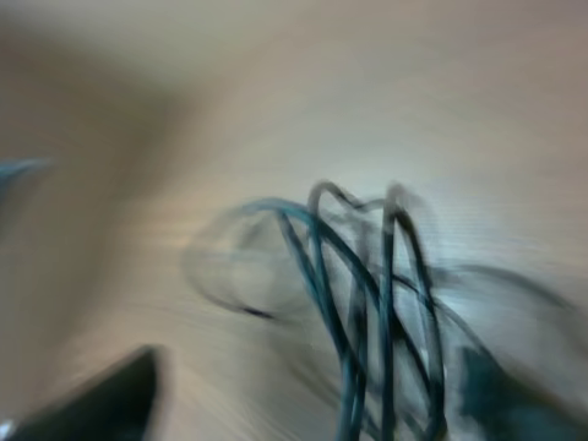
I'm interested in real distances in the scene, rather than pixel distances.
**Can you measure the spot at (120, 69) to the spot at (331, 170)?**
76.2 cm.

**What's the camera depth reading for the spot at (331, 170)?**
37.1 cm.

**Tell me: the spot at (54, 118) or the spot at (168, 350), which is nearer the camera?**
The spot at (168, 350).

**I want to know how far the spot at (61, 414) is from the spot at (168, 350).**
45.2 cm.

**The spot at (120, 69) vs the spot at (61, 414): is the first one farther from the camera? Reply YES or NO.**
YES.

